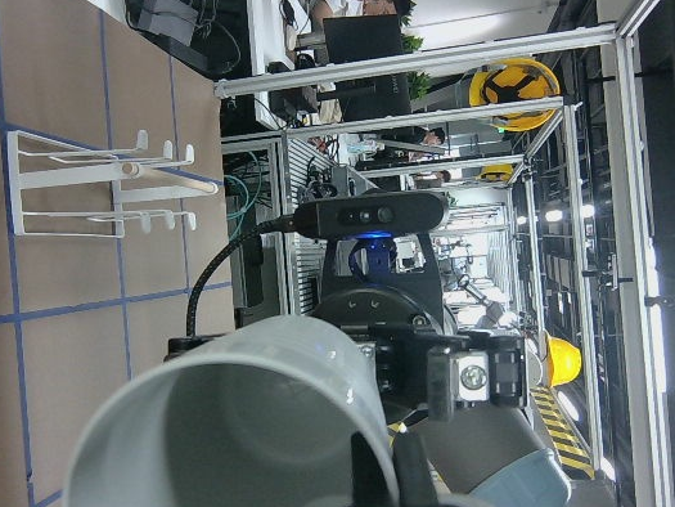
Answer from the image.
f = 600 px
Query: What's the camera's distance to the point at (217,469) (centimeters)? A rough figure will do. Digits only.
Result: 20
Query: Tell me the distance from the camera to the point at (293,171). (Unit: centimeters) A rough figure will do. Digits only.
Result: 219
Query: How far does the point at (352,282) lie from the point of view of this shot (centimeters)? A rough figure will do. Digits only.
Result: 32
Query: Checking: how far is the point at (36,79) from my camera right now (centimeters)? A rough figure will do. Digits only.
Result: 81
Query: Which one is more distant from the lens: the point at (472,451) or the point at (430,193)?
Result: point at (472,451)
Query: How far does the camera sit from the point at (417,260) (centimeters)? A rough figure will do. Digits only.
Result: 34
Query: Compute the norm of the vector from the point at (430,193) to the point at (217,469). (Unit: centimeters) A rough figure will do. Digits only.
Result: 19
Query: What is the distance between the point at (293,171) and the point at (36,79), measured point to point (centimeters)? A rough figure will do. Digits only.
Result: 140
